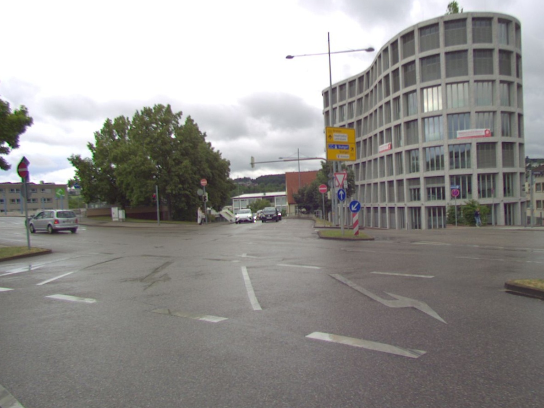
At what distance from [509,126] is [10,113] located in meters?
53.7

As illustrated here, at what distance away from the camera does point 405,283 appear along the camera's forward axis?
882 centimetres

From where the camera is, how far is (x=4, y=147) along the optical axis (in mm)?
17793

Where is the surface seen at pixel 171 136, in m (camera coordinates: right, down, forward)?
(-11.00, -7.19, 52.21)

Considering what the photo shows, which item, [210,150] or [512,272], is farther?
[210,150]

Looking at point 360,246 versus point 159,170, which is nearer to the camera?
point 360,246

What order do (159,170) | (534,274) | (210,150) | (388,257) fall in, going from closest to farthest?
(534,274), (388,257), (159,170), (210,150)

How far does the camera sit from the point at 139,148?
148ft

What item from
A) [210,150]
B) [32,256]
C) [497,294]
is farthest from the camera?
[210,150]

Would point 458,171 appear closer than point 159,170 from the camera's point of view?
No

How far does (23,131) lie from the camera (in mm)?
18806

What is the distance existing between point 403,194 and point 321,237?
41.0 m

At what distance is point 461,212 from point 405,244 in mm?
39756

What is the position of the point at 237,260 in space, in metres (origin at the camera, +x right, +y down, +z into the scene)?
(-1.01, 1.67, 14.12)

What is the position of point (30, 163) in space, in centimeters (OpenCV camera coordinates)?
(-913, -148, 1843)

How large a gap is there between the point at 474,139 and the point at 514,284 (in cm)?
4992

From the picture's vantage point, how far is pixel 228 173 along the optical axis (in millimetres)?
58464

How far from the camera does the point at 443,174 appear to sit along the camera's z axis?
5378 centimetres

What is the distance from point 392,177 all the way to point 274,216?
22758 millimetres

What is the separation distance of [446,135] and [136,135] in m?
34.9

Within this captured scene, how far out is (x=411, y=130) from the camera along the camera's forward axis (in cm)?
5768

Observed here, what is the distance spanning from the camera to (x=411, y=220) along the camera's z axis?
58.7 metres

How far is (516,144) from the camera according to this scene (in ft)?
177
